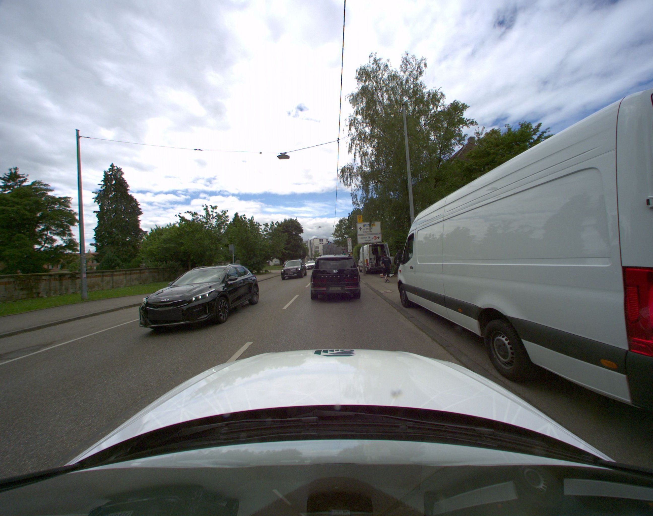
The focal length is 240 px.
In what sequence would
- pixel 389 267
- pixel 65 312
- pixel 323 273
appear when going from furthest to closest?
pixel 389 267 > pixel 65 312 > pixel 323 273

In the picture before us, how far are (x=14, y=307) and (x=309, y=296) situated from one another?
12.5 m

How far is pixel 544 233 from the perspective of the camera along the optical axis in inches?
90.2

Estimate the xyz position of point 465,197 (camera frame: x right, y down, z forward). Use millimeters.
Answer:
(2055, -893, 3734)

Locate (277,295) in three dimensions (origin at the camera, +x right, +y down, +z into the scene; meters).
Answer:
(-2.33, 1.67, 10.65)

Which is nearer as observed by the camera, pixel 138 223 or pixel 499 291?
pixel 499 291

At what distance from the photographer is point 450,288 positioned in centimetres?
417

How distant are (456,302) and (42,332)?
10478mm

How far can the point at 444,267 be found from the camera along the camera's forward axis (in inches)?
170

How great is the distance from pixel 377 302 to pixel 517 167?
242 inches

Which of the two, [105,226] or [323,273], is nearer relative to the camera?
[323,273]

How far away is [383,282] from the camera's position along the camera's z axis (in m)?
14.2

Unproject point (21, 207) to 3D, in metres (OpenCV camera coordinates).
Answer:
(-40.13, -6.29, 31.64)

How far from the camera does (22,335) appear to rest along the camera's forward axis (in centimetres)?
647

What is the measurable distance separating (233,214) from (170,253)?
25525mm

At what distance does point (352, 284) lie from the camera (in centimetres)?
853

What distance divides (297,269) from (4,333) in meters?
15.9

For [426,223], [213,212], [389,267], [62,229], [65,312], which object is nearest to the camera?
[426,223]

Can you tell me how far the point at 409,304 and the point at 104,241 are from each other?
173 ft

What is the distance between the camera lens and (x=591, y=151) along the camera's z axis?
74.6 inches

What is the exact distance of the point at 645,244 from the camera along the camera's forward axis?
1607 mm

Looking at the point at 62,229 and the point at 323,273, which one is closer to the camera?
the point at 323,273

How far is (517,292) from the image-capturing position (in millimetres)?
2615
